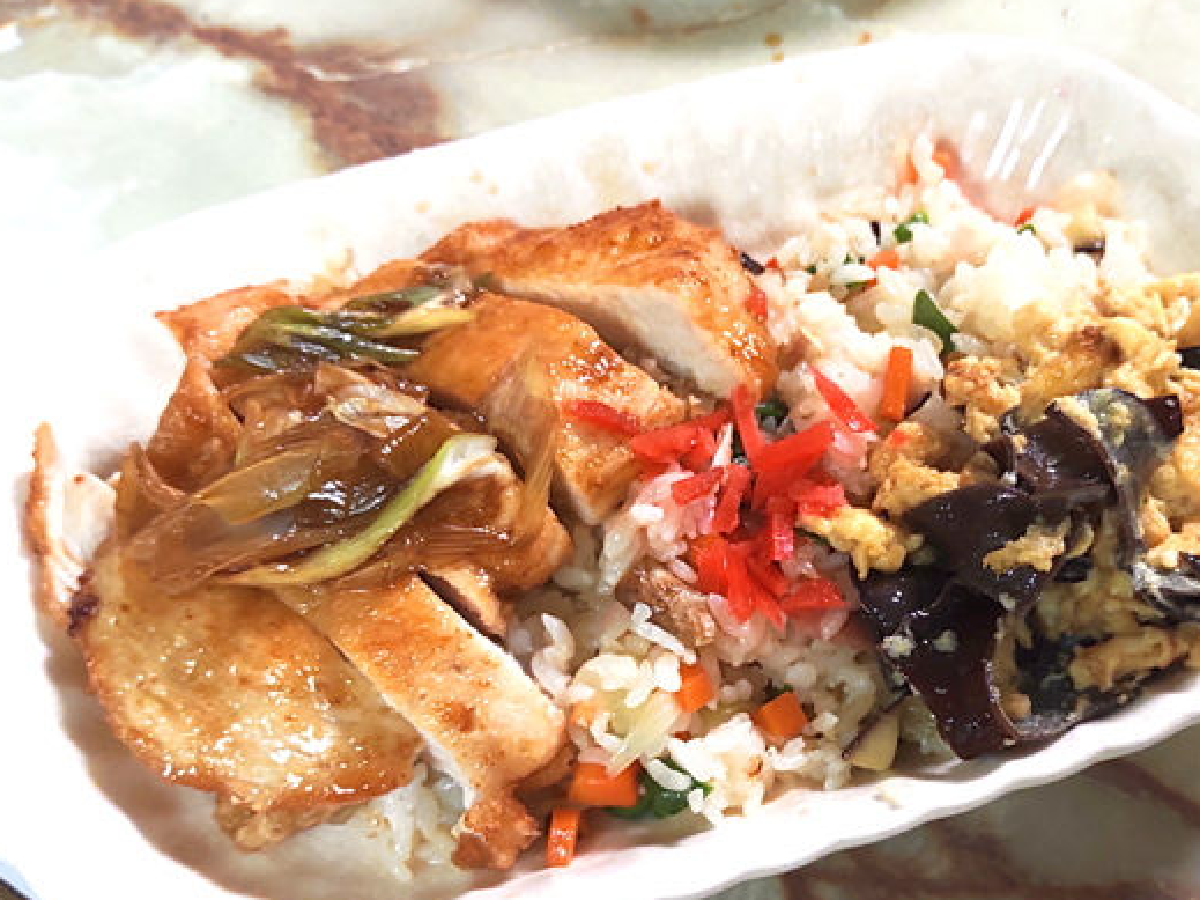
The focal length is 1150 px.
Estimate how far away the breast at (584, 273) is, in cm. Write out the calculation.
Opposite edges: (454, 229), (776, 381)
Actual size ≈ 8.7 cm
Apparent size = √((776 − 454)² + (381 − 229)²) = 356 px
Distance = focal length × actual size ÷ apparent size = 1150 × 8.7 ÷ 356 = 28.1 cm
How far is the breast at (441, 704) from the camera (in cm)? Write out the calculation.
Opposite edges: (318, 585), (507, 868)
Actual size ≈ 6.7 cm
Apparent size = √((507 − 318)² + (868 − 585)²) = 340 px
Distance = focal length × actual size ÷ apparent size = 1150 × 6.7 ÷ 340 = 22.7 cm
